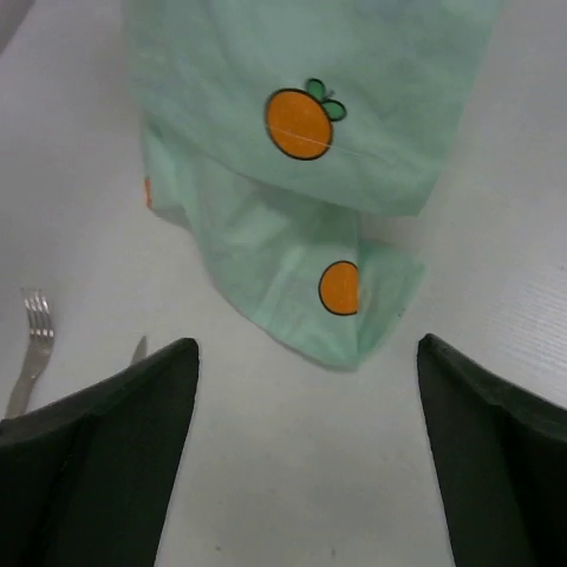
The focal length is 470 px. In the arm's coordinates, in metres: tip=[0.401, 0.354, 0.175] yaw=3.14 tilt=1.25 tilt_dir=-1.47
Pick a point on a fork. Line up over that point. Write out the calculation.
Fork: pixel (39, 313)
Spot straight below the gripper: (385, 399)
Gap right in the picture ≈ -0.273 m
Gap up in the picture ≈ 0.078 m
Picture right, in the arm's axes = (cos(yaw), sin(yaw)) = (cos(3.14), sin(3.14)) = (-1.000, 0.002)
Picture up, in the arm's axes = (-sin(yaw), cos(yaw)) = (-0.002, -1.000)
Move = gap right * picture right + gap up * picture up = -0.273 * (-1.000, 0.002) + 0.078 * (-0.002, -1.000) = (0.273, -0.079) m
Target = tip + move = (0.401, 0.354) + (0.273, -0.079) = (0.674, 0.275) m
Length of the move = sqrt(0.273^2 + (-0.079)^2) = 0.284 m
Lined up before moving (within 0.02 m)? 0.284 >= 0.02, so no
